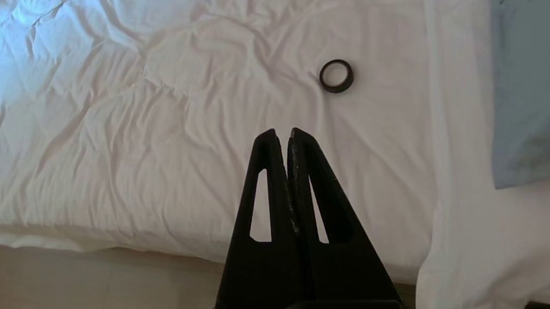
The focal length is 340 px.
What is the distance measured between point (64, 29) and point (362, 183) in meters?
0.90

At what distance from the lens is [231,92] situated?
0.65 meters

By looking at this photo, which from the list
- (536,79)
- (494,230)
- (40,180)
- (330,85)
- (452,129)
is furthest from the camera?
(40,180)

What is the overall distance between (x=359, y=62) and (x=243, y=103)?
0.706 feet

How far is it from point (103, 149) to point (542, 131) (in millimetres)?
723

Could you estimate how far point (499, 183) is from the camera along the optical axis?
1.174ft

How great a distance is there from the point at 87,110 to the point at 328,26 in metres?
0.56

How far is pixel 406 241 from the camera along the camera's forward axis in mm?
469

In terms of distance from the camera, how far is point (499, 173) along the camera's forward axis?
358 millimetres

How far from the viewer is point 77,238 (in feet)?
2.50

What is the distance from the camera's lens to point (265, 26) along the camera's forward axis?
66.9 centimetres

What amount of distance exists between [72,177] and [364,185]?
0.60 metres

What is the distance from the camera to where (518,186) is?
0.36m

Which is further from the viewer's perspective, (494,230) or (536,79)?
(494,230)

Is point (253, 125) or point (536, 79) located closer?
point (536, 79)

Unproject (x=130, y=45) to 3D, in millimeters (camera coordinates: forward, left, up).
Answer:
(796, 346, 259)

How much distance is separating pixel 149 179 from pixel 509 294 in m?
0.57

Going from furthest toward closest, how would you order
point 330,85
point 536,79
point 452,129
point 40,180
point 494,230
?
point 40,180, point 330,85, point 452,129, point 494,230, point 536,79

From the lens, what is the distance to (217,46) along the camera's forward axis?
695 mm

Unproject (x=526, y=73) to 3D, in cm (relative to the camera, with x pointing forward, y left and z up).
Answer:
(34.0, -24.6, 8.0)

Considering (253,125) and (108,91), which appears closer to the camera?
(253,125)

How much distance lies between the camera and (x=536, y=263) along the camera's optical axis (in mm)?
347

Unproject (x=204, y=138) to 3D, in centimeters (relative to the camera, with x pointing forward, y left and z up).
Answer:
(63.2, 13.2, 3.0)
